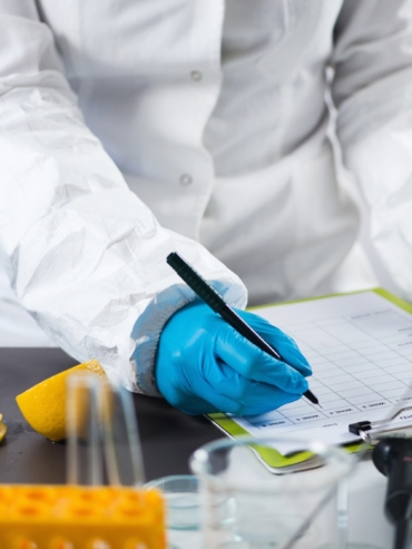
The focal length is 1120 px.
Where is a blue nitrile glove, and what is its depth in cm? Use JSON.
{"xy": [226, 364], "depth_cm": 77.2}
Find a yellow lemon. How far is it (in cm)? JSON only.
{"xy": [51, 401], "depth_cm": 74.9}
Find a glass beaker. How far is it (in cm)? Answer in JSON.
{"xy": [273, 493], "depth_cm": 54.3}
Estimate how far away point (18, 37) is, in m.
0.96
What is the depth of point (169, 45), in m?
1.01
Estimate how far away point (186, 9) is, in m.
1.00
